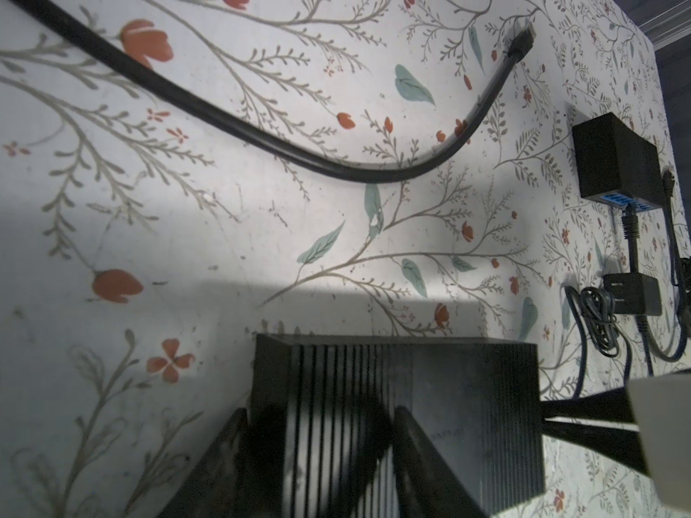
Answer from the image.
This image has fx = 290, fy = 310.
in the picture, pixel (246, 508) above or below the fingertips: Below.
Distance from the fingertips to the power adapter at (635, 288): 12.7 inches.
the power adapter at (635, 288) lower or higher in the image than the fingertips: Higher.
